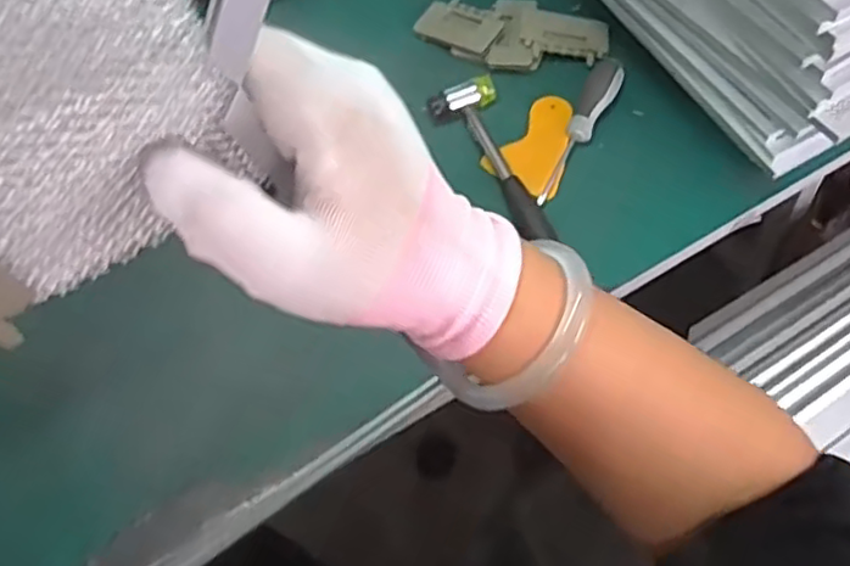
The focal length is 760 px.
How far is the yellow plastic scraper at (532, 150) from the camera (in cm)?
66.7
